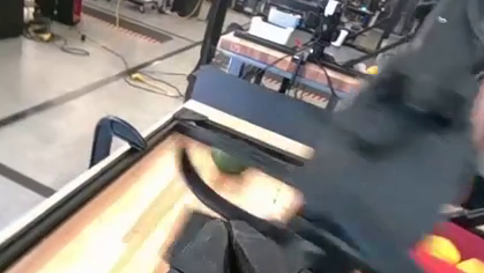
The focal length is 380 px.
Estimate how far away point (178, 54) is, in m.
4.32
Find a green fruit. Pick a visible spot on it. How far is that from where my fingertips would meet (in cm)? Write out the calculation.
Where the fingertips would meet: pixel (230, 239), depth ≈ 11.0 cm
Green fruit: pixel (230, 164), depth ≈ 64.6 cm
Ahead = object depth - fingertip depth = 64.6 - 11.0 = 53.6 cm
Right of the fingertips ≈ 5.0 cm
Down from the fingertips ≈ -3.6 cm
Distance = √(ahead² + right² + down²) = √(53.6² + 5.0² + (-3.6)²) = 54.0 cm
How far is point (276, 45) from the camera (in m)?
1.71
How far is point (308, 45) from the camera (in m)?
1.71
